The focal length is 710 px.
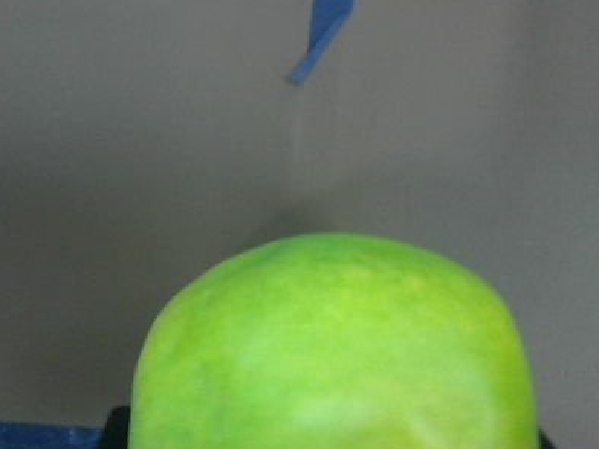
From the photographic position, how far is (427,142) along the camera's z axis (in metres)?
0.18

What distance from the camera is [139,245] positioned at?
180mm

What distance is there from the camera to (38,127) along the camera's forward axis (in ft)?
0.56

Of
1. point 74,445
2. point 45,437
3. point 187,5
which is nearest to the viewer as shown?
point 74,445

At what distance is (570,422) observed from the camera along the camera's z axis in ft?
0.66

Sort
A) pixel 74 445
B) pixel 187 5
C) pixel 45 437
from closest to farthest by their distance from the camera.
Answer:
pixel 74 445
pixel 187 5
pixel 45 437

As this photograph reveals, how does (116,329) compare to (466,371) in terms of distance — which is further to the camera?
(116,329)

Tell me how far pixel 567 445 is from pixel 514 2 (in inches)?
4.04

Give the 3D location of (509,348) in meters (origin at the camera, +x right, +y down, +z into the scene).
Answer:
(0.045, 0.026, 0.156)

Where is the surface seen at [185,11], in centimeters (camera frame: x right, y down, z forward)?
(-2.8, -5.2, 16.8)

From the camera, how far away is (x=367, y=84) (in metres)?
0.18

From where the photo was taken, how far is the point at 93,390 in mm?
188

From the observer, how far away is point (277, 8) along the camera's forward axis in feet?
0.56

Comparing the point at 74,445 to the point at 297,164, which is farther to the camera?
the point at 297,164

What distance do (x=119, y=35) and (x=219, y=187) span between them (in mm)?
44

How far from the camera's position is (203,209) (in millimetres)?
179

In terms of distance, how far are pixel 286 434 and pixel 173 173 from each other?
0.07 meters

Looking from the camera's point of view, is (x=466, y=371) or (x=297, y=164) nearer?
(x=466, y=371)

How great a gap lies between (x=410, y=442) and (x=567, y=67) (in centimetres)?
10.1

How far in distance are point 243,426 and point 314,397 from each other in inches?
0.57

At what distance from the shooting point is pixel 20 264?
0.586 ft

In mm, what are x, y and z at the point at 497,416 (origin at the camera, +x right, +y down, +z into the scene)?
(38, 37, 143)

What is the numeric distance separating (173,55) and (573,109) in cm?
10.1
